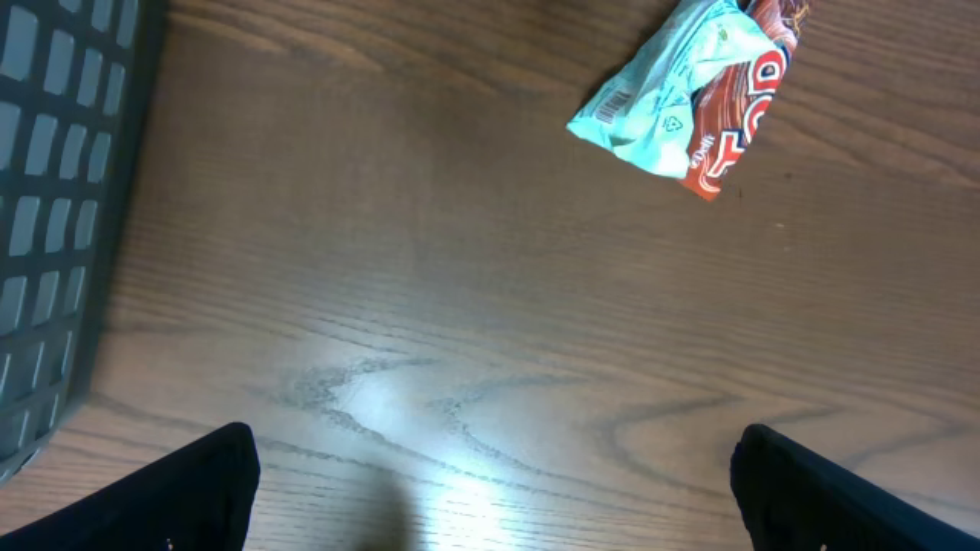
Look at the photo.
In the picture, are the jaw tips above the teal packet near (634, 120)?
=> no
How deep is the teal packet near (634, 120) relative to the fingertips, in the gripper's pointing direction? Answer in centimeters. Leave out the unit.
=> 23.4
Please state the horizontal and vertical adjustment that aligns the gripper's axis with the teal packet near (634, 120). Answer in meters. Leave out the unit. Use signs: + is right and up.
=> (+0.083, +0.026)
